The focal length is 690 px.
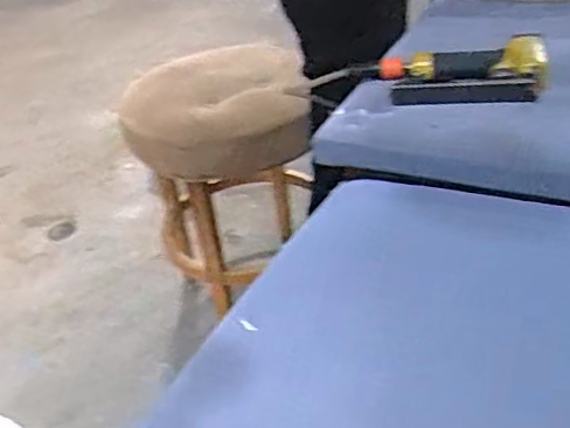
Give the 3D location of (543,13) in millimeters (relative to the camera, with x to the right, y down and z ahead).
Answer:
(410, -318, 1077)

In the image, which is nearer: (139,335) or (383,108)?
(383,108)

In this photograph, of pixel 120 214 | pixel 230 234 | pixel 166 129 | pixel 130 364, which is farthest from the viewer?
pixel 120 214

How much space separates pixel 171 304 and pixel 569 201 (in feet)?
4.198

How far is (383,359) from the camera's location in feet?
1.911

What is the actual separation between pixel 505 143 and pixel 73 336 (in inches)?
54.88

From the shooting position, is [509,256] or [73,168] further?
[73,168]

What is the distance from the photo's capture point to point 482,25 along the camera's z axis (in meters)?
1.103

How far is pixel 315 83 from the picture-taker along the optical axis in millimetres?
979

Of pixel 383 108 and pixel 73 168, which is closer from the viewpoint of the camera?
pixel 383 108

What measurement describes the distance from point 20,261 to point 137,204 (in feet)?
1.296

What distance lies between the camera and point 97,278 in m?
1.994

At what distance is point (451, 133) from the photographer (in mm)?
795

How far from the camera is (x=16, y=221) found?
235.2 cm

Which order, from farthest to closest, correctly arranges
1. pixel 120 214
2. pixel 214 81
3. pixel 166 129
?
1. pixel 120 214
2. pixel 214 81
3. pixel 166 129

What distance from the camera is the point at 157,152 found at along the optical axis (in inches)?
54.07

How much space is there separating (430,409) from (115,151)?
89.03 inches

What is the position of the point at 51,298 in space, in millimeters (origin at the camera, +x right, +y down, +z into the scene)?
(-652, 237, 1944)

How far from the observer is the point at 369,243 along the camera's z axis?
709 mm

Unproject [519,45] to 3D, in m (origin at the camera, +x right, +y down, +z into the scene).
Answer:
(0.296, -0.214, 0.860)

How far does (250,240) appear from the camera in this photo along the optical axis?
1983mm

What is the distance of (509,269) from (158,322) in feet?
4.242

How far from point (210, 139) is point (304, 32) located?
31.5 cm
